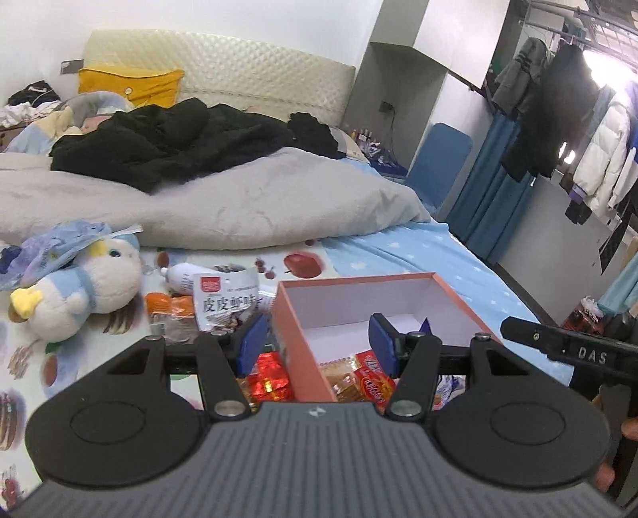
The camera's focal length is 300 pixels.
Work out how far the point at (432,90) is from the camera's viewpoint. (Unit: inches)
Around 68.9 inches.
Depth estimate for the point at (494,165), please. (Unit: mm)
That's 2127 millimetres.
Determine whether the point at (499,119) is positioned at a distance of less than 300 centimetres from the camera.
Yes
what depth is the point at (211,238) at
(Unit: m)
0.589 metres or so.
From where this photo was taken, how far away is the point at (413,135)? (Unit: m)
Its depth is about 1.969 metres.
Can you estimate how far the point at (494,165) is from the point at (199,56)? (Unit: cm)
It's about 235.2 centimetres.
